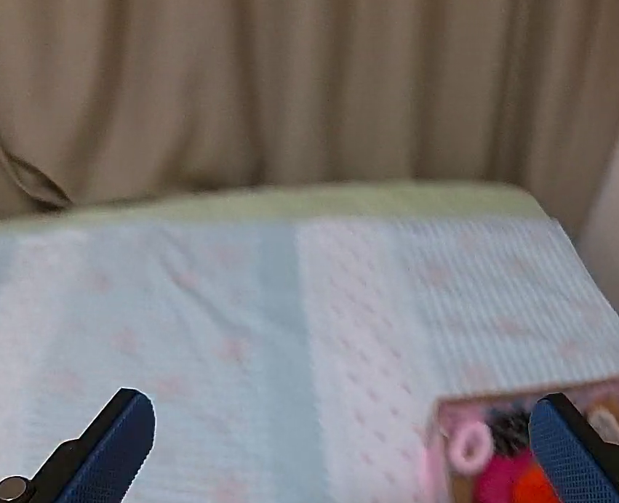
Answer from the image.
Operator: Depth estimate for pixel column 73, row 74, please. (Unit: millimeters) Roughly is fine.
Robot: roughly 692 millimetres
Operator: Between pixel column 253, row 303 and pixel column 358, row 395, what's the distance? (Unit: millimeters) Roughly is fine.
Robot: roughly 226 millimetres
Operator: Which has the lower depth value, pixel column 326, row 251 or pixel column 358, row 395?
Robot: pixel column 358, row 395
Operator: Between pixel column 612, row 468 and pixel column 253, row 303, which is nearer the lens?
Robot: pixel column 612, row 468
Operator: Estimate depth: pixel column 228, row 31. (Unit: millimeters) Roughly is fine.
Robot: roughly 738 millimetres
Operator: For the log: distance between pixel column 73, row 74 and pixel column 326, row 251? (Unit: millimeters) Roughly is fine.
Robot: roughly 575 millimetres
